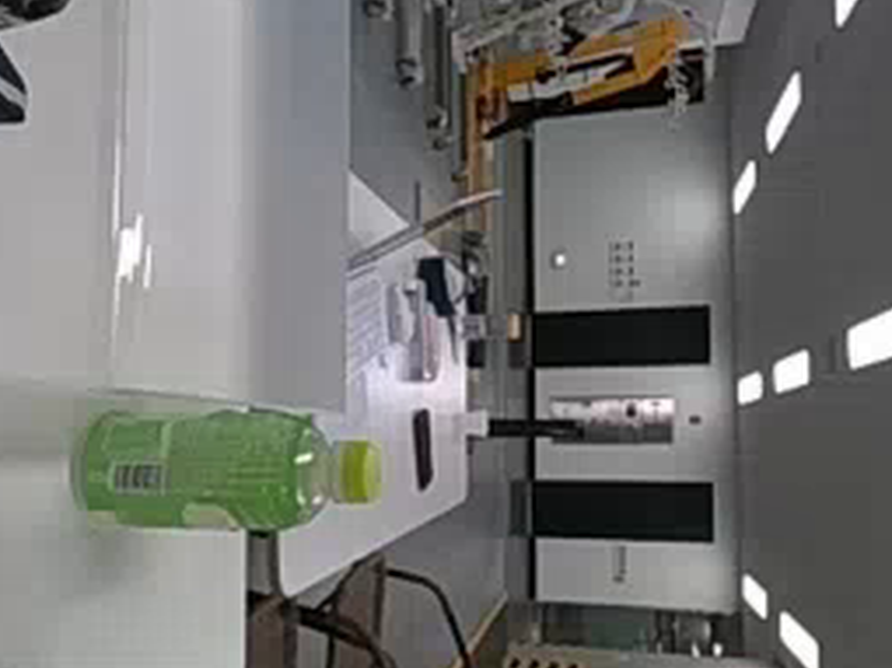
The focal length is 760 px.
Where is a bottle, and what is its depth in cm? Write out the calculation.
Location: (236, 470)
Edges: (75, 472), (379, 472)
Apparent size = 379 - 75 = 304 px
Physical size ≈ 15.3 cm
Depth = focal length * physical size / apparent size = 760 * 15.3 / 304 = 38.2 cm
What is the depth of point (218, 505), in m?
0.368
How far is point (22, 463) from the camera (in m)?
0.351
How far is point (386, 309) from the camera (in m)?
1.298
